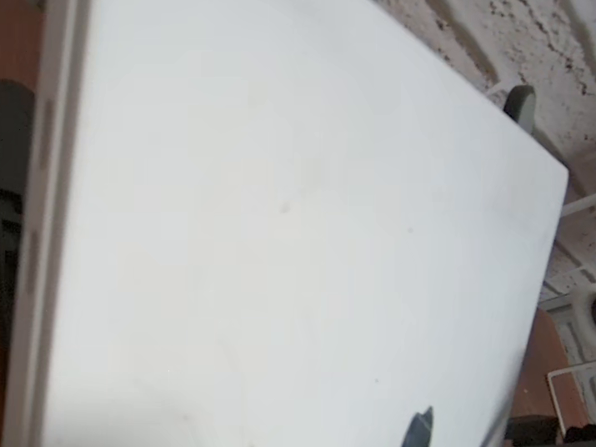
Ranking the mostly hidden dark stand @ column 5, row 201 and the lid @ column 269, row 219 by depth, the farther comes out as the mostly hidden dark stand.
Seen from the camera, the point at column 56, row 140 lies at a depth of 6.3 centimetres.
Going straight from the mostly hidden dark stand @ column 5, row 201 to the lid @ column 269, row 219 covers 13.1 centimetres.
